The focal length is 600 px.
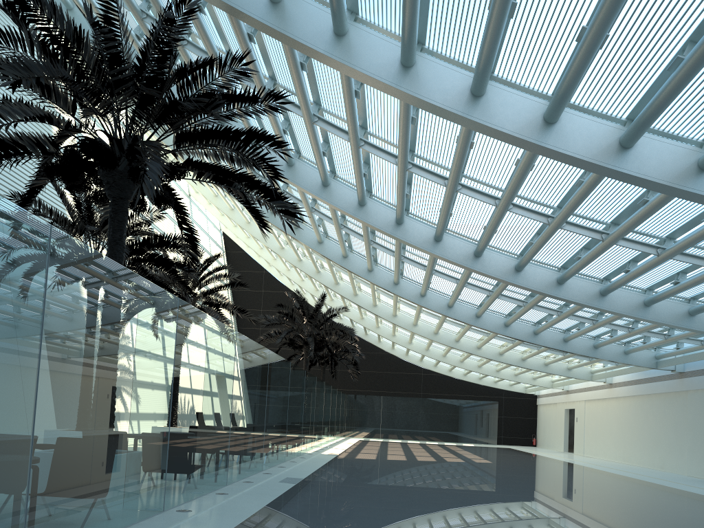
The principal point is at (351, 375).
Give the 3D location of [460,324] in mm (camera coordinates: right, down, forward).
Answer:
(4097, -1906, 22535)

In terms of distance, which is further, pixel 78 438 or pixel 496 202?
pixel 496 202

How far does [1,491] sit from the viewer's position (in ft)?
13.8

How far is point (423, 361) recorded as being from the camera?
37601 millimetres

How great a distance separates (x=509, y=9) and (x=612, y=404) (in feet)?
71.2

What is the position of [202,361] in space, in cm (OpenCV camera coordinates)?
(-213, -19, 853)

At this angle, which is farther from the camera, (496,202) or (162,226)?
(162,226)

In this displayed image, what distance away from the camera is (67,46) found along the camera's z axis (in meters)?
7.46

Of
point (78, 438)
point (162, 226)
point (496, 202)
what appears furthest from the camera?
point (162, 226)

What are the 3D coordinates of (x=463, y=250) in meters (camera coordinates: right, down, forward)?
(2.50, -2.80, 13.42)

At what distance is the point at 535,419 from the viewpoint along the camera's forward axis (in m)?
37.4

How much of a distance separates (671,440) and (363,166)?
46.3 feet

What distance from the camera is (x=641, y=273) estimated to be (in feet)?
36.7

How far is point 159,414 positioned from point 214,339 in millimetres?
2242

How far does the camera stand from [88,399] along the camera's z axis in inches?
211

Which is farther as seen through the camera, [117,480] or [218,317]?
[218,317]

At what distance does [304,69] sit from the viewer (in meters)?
9.33

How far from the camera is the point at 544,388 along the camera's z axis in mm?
32698

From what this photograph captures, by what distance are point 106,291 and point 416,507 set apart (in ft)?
18.2

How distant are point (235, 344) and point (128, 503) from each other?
4.41 m

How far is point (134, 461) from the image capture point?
6.40 metres

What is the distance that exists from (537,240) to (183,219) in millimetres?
6442

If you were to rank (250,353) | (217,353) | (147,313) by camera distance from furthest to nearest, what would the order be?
1. (250,353)
2. (217,353)
3. (147,313)
